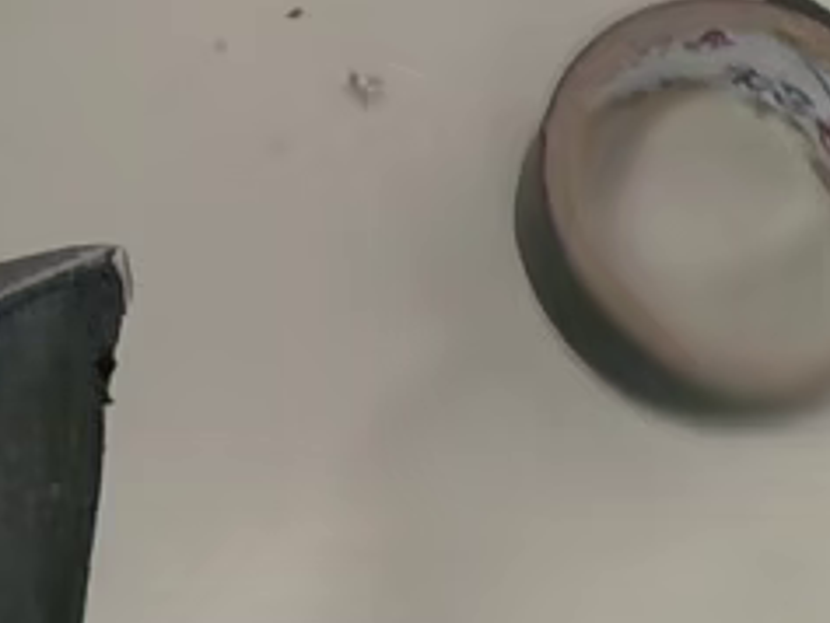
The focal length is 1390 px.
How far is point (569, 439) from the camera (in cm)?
16.4
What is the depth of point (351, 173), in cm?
17.2
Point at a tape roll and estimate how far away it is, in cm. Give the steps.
Position in the image: (772, 50)
Edges: (638, 16), (829, 398)
Size in the image = sqrt((829 - 638)^2 + (398 - 16)^2) = 427 px
Real size: about 5.2 cm
Distance from the camera = focal length * real size / size in the image = 1390 * 5.2 / 427 = 16.9 cm
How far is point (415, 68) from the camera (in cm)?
17.9
